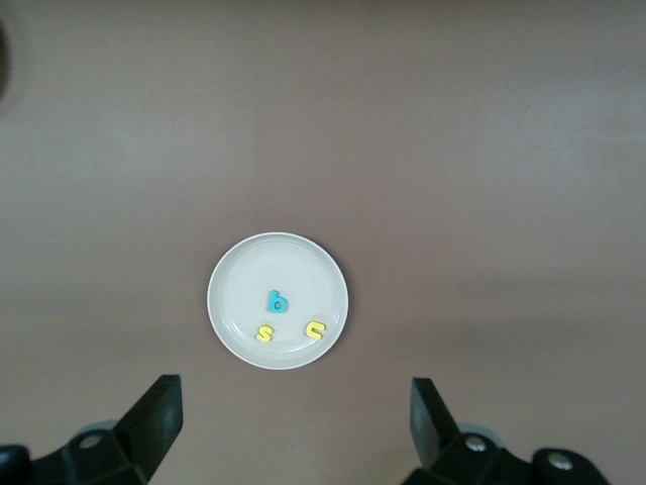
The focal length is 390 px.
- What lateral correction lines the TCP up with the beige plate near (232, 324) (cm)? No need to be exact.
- From here, 12 cm left.
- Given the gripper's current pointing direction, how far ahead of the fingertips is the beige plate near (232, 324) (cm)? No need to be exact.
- The beige plate near (232, 324): 40 cm.
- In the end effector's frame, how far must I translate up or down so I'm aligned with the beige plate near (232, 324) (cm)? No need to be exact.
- It's 11 cm down in the gripper's frame.
